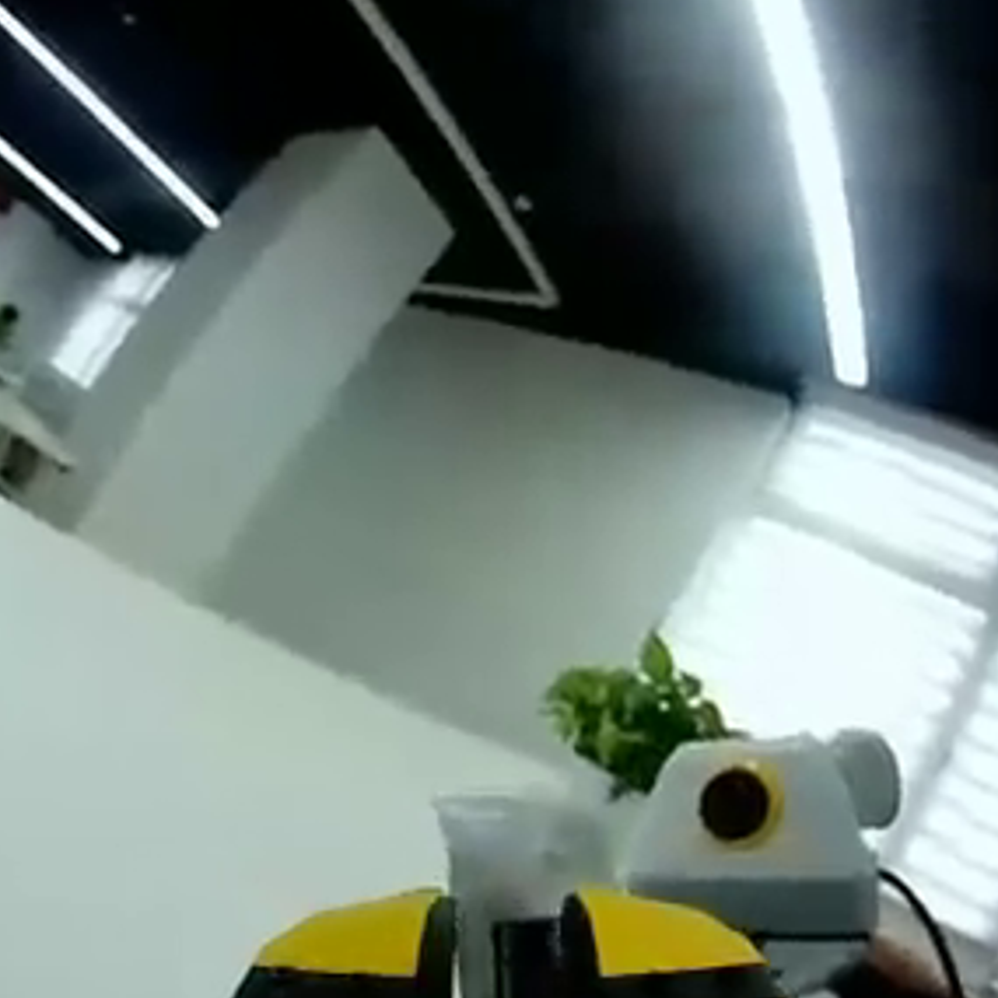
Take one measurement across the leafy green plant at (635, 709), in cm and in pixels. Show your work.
Physical size: about 24.3 cm
Opposite edges: (576, 752), (687, 673)
Size in the image = sqrt((687 - 576)^2 + (752 - 673)^2) = 136 px
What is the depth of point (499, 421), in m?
3.631
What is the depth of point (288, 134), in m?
3.238
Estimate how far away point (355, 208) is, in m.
2.891
